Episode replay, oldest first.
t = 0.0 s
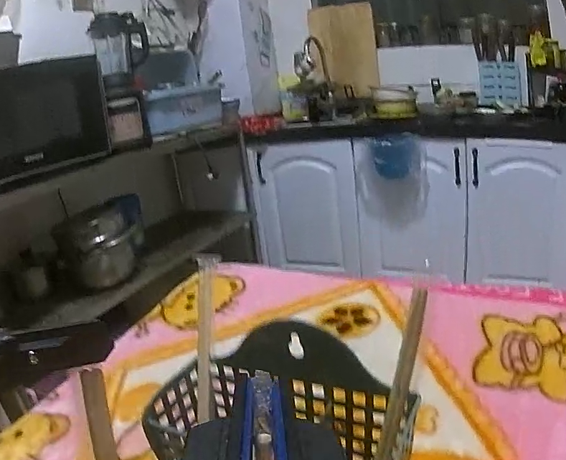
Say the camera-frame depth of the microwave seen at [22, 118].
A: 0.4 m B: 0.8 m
B
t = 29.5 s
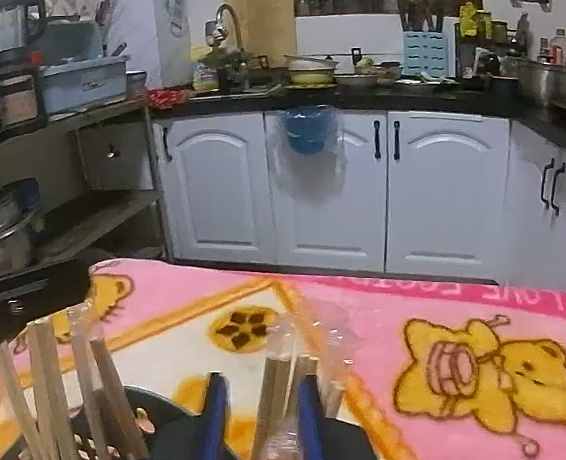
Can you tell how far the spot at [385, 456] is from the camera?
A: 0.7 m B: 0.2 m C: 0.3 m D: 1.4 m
C
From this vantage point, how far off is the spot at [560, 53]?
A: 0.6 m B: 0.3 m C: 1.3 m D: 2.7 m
C
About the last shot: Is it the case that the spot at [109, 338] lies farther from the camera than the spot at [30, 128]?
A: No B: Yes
A
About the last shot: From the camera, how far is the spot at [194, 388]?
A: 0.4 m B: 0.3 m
A
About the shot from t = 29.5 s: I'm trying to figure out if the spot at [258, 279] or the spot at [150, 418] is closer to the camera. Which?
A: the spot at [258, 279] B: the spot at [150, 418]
B
